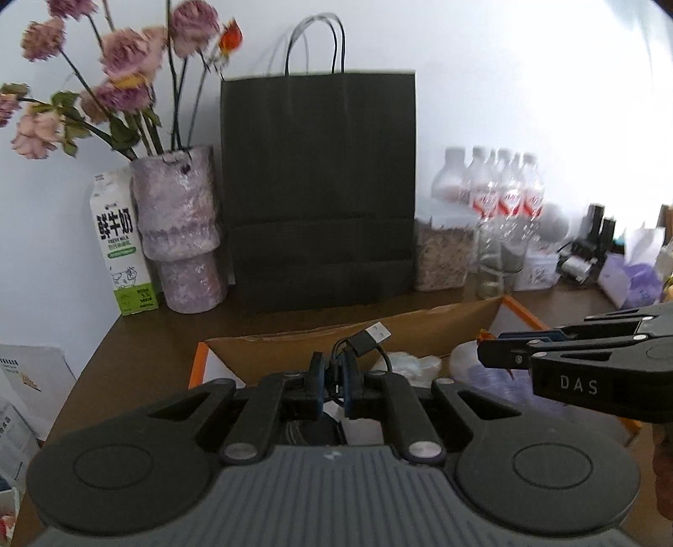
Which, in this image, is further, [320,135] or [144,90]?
[320,135]

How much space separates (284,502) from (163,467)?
0.026 meters

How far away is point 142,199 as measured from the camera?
36.4 centimetres

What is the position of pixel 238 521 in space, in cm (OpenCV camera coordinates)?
(-1.5, 3.9, 3.8)

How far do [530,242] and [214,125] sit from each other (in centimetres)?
59.2

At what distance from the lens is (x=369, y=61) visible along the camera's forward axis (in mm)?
416

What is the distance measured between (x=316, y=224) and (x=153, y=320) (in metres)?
0.299

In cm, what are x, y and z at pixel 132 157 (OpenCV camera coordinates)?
(-27.9, -17.1, 34.5)

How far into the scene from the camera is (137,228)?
40.8 cm

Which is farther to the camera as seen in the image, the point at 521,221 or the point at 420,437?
the point at 521,221

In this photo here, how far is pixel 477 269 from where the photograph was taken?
483 millimetres

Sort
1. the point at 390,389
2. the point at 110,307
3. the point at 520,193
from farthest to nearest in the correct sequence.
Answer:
the point at 110,307 → the point at 520,193 → the point at 390,389

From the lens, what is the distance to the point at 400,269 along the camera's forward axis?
457 mm

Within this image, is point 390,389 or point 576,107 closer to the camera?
point 390,389

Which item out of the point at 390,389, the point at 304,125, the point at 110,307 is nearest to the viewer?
the point at 390,389

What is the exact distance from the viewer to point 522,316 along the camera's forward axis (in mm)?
300

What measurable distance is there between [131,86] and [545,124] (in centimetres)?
70.8

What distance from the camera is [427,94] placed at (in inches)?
17.73

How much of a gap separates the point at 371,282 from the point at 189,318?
11.08 inches

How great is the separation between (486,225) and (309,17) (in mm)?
459

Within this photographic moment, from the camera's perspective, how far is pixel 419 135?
48.5cm

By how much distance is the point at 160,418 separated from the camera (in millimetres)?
69

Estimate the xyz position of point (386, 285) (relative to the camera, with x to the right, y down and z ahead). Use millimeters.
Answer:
(78, 5, 464)
